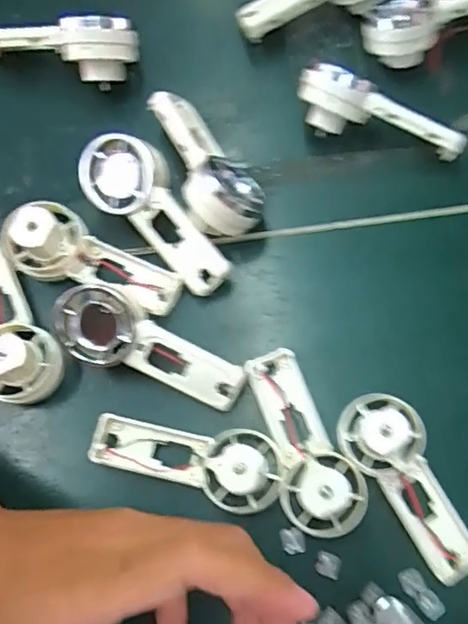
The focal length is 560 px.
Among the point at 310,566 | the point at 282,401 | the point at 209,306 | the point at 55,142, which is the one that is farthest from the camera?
the point at 55,142

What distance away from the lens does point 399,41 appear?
12.47 inches

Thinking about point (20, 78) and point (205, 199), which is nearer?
point (205, 199)

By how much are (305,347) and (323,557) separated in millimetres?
107

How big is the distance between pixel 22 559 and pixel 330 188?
24.1cm

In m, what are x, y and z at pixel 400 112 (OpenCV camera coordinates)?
(0.091, -0.106, 0.305)

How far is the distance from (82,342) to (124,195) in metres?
0.082

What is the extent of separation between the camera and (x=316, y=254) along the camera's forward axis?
0.315m

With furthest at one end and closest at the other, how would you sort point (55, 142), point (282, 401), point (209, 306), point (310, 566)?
point (55, 142)
point (209, 306)
point (282, 401)
point (310, 566)

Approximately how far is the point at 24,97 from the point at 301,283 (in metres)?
0.200

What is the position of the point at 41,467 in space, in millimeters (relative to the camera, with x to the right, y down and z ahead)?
(-96, 80, 291)

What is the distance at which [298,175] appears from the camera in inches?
13.00

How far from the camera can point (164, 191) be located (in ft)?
1.001

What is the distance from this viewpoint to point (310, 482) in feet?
0.820

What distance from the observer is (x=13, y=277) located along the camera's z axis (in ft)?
1.047

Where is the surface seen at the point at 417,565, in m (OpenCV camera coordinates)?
(0.090, 0.124, 0.253)

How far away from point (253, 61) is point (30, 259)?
0.181 metres

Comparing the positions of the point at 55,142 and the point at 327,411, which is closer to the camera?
the point at 327,411

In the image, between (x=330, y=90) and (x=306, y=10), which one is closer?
(x=330, y=90)

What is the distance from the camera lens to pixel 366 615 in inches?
9.75

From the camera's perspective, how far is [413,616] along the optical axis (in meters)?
0.246

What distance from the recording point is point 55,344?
0.301 metres

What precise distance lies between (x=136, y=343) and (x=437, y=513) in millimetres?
170
